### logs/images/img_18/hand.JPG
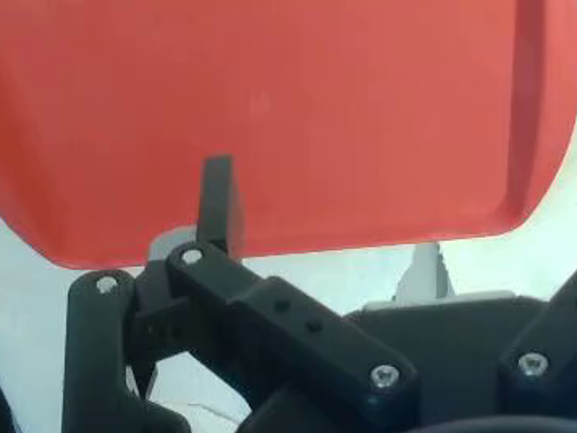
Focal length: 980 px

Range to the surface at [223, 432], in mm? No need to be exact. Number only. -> 859
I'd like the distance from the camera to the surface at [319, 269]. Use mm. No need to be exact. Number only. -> 748
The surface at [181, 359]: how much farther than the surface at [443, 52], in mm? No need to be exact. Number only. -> 205
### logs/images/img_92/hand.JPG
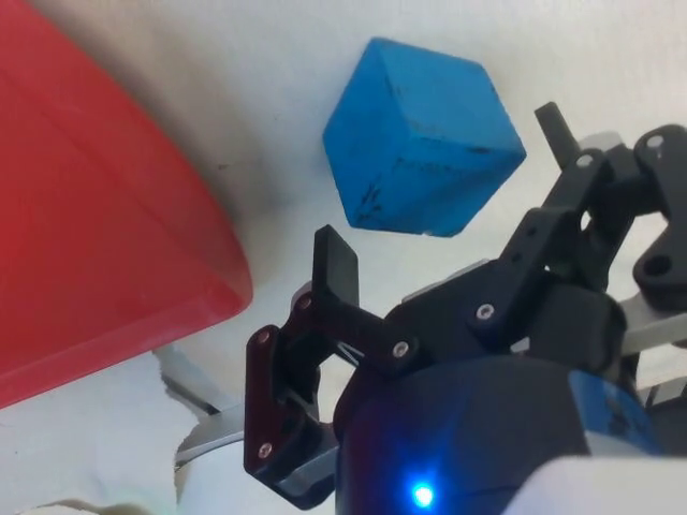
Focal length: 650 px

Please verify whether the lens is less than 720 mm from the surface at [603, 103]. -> Yes.
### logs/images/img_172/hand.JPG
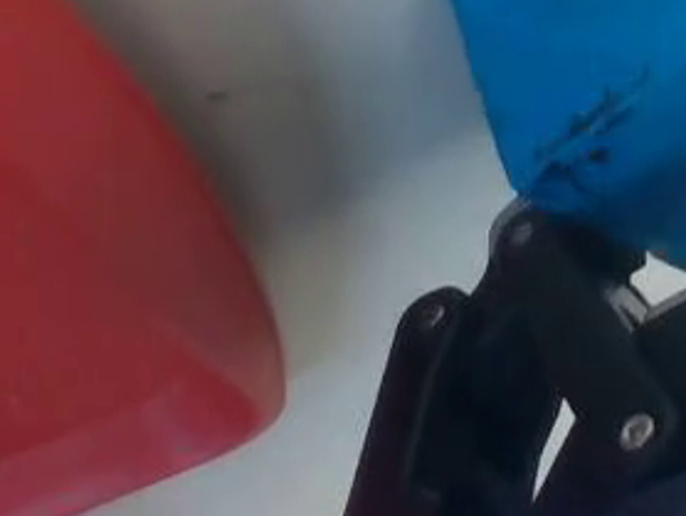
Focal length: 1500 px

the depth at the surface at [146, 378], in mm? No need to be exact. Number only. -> 319
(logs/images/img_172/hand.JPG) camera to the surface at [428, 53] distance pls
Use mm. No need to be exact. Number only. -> 261
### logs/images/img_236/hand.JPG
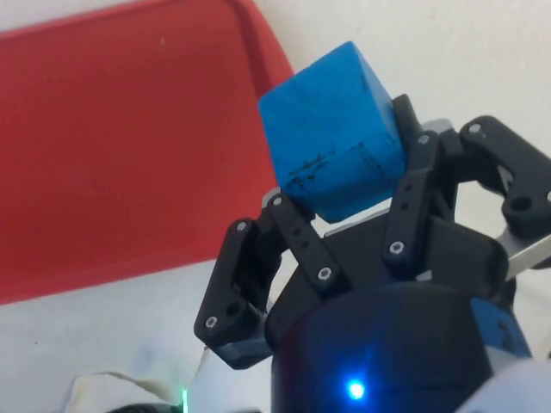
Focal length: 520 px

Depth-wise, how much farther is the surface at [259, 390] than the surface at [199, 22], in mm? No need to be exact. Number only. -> 222
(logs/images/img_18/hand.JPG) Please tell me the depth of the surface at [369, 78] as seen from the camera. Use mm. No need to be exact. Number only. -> 632
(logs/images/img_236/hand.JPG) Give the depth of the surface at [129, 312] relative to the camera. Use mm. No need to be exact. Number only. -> 582
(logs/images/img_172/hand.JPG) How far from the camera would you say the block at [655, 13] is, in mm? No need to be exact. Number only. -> 197
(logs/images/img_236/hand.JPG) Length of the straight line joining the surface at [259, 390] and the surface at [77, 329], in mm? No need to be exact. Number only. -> 216
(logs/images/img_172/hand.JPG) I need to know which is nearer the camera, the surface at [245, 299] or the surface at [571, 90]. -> surface at [571, 90]
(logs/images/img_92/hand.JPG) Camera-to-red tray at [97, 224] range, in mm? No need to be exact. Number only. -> 277
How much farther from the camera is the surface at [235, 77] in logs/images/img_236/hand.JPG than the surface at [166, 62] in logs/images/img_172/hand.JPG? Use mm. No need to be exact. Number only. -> 136
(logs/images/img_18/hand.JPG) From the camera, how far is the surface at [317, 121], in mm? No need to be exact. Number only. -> 655
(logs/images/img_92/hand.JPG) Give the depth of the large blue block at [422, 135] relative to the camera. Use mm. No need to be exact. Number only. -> 209
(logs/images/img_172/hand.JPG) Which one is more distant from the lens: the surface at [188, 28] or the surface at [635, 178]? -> surface at [188, 28]
